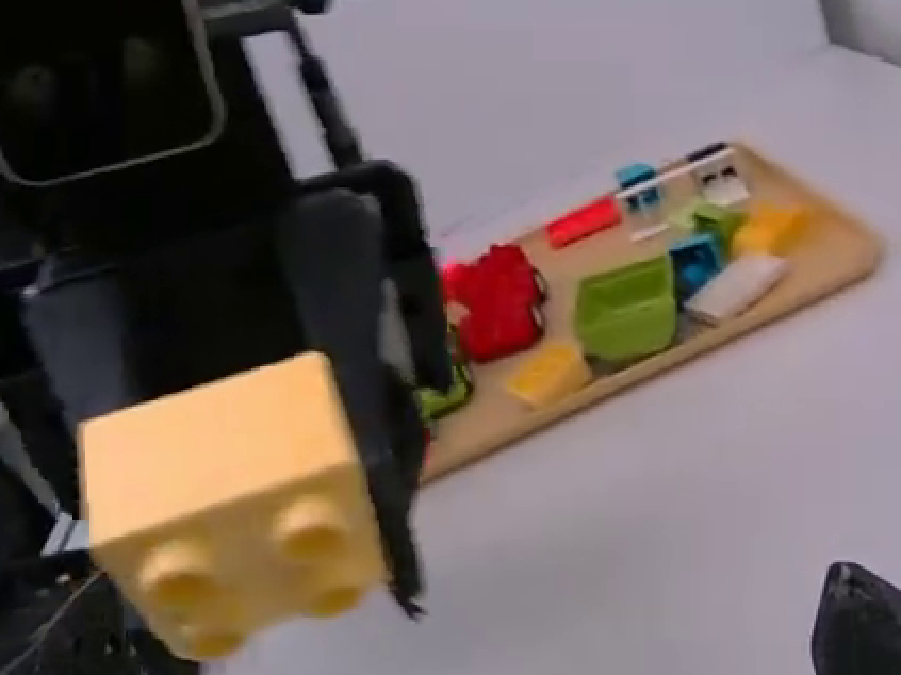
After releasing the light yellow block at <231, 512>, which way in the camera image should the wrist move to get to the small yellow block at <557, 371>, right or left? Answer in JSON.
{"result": "right"}
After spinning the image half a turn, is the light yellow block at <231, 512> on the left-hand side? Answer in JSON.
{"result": "no"}
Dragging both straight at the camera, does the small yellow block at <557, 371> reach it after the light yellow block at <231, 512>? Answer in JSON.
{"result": "yes"}
